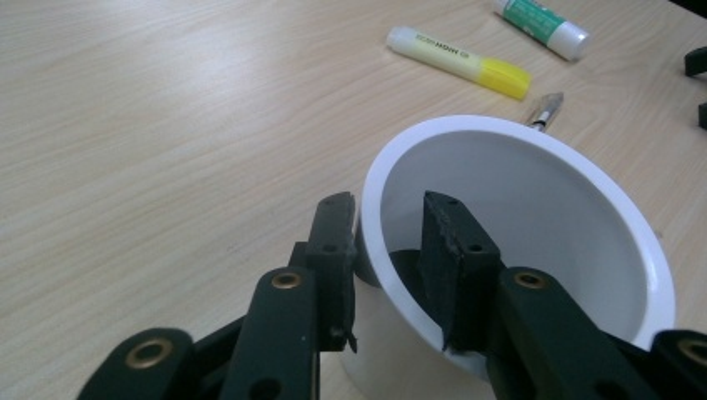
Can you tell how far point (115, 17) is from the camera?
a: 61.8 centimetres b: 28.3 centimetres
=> b: 28.3 centimetres
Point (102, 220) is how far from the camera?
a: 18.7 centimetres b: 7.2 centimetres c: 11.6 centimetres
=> a: 18.7 centimetres
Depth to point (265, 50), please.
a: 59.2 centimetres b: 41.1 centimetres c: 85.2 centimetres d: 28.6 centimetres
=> d: 28.6 centimetres
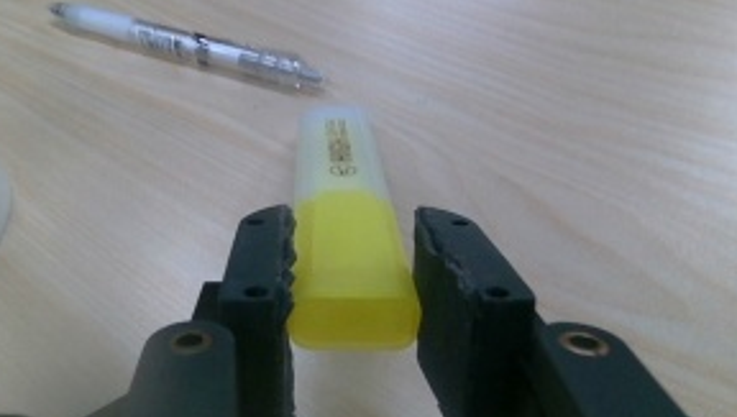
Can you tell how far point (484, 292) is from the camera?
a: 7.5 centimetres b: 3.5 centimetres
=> a: 7.5 centimetres
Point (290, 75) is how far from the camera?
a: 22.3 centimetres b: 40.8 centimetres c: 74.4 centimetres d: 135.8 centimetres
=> a: 22.3 centimetres
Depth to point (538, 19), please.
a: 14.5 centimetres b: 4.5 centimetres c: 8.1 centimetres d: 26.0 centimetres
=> d: 26.0 centimetres
